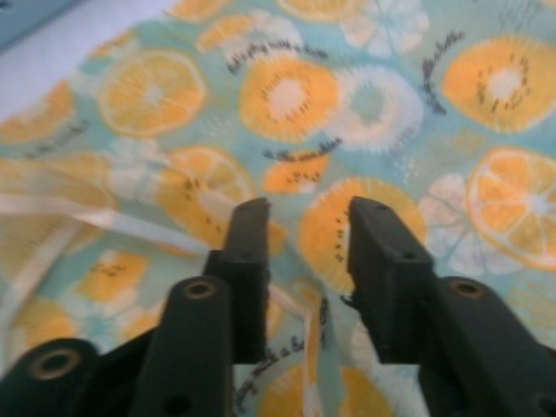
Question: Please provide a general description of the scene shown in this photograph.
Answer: A dark two-fingered gripper reaches over a light blue-green fabric printed with yellow and orange fruit slices, pale flowers and small dark lettering. Pale, narrow bands run across the left side and the lower middle of the fabric. A white surface is partly visible in the upper left corner.

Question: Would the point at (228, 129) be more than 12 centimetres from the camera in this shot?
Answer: Yep.

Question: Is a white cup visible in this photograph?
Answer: No, there is no white cup in view.

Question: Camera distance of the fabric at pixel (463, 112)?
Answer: About 16.2 centimetres.

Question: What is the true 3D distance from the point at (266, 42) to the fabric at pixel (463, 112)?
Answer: About 10.1 centimetres.

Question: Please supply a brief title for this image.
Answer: Gripper Above Fruit-Patterned Fabric

